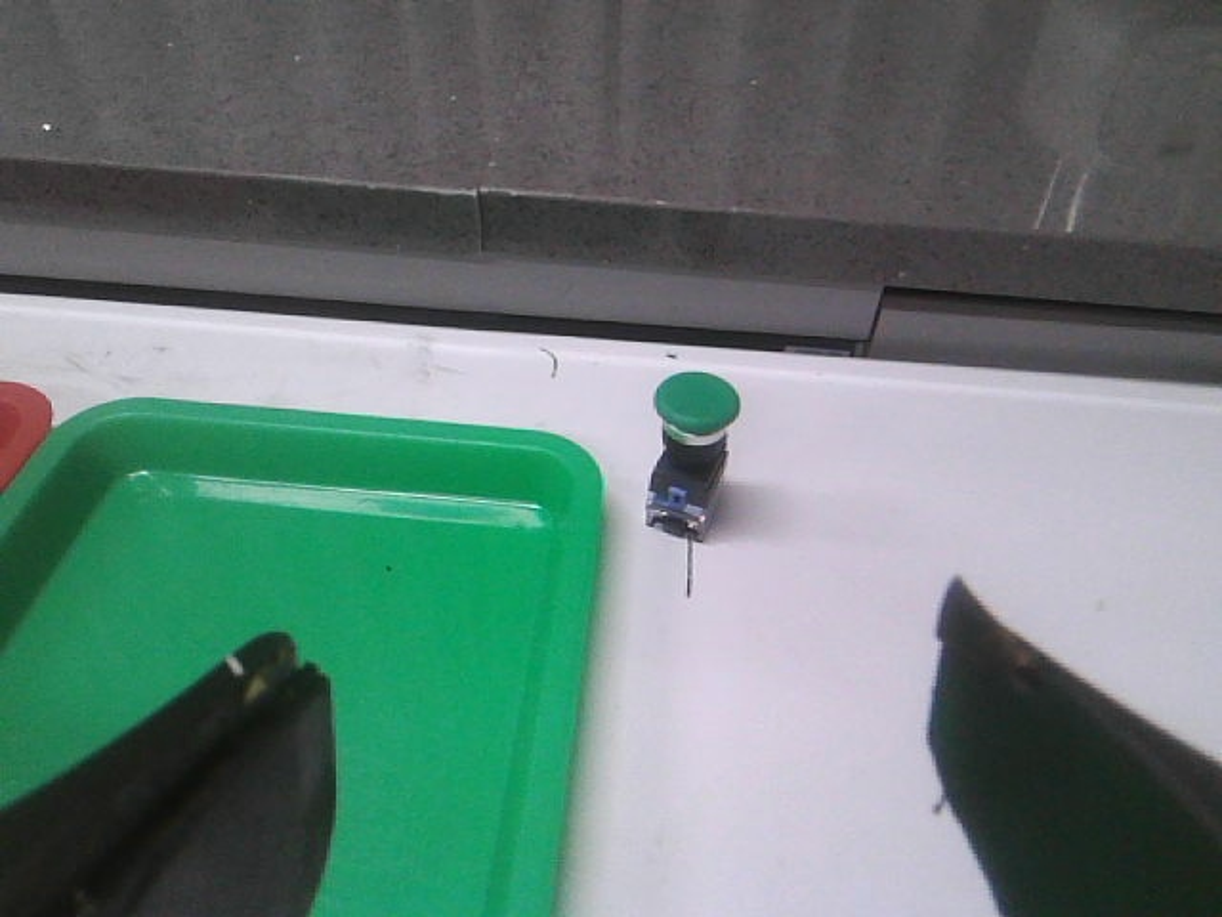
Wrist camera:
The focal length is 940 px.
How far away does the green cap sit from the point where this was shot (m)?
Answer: 0.408 m
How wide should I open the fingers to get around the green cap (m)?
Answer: 0.037 m
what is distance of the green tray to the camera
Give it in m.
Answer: 0.433 m
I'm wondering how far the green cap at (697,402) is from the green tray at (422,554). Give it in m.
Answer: 0.144 m
